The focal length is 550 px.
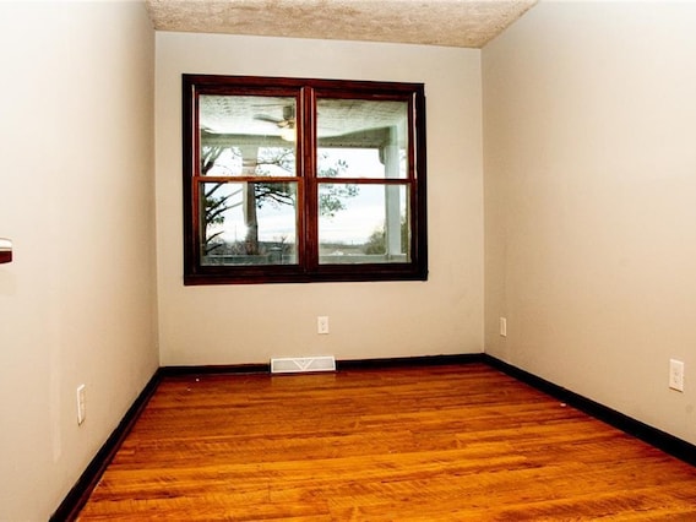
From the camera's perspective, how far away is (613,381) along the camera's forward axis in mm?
2614

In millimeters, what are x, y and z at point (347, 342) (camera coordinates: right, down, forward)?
(-4, 581, 3947)

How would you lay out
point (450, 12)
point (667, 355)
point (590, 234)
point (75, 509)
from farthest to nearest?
point (450, 12)
point (590, 234)
point (667, 355)
point (75, 509)

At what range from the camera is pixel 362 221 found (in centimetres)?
399

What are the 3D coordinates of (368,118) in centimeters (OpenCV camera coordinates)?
(15, -104, 402)

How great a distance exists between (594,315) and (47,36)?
258 cm

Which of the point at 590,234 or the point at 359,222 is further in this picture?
the point at 359,222

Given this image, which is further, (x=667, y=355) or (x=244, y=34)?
(x=244, y=34)

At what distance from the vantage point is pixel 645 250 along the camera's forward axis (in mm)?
2375

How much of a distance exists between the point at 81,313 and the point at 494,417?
196 cm

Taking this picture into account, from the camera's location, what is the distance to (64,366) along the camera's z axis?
178 cm

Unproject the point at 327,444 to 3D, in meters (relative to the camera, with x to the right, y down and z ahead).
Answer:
(-0.09, 0.80, 2.42)

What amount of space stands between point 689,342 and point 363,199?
2351 millimetres

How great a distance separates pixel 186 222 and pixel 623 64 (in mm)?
2745

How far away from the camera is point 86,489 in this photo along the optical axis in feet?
6.34

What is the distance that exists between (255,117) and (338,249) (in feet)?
3.59

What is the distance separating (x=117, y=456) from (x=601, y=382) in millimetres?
2252

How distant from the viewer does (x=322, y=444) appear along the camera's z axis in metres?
2.42

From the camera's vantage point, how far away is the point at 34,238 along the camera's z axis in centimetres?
156

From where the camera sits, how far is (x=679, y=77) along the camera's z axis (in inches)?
85.5

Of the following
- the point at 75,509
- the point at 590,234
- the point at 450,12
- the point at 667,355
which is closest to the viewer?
the point at 75,509

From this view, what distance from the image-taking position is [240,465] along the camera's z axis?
7.21 feet

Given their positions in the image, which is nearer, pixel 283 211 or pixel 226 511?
pixel 226 511
